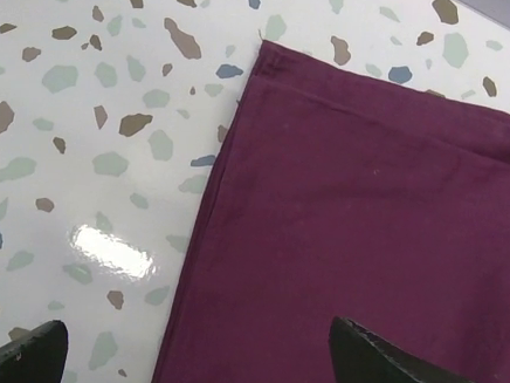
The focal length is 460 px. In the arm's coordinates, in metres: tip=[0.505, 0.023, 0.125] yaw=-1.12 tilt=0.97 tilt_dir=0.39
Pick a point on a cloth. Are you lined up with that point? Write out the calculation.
Cloth: pixel (393, 212)
Spot straight below the gripper: (187, 319)
Gap right in the picture: about 0.123 m
Gap up in the picture: about 0.065 m
Picture right, in the arm's axes = (cos(yaw), sin(yaw)) = (cos(-1.12), sin(-1.12)) = (0.436, -0.900)
Picture up, in the arm's axes = (-sin(yaw), cos(yaw)) = (0.900, 0.436)
Move = gap right * picture right + gap up * picture up = 0.123 * (0.436, -0.900) + 0.065 * (0.900, 0.436) = (0.112, -0.082) m
Goal = tip + move = (0.505, 0.023) + (0.112, -0.082) = (0.617, -0.059) m
Distance to move = sqrt(0.112^2 + (-0.082)^2) = 0.139 m
Lined up (within 0.02 m)? 0.139 >= 0.02, so no
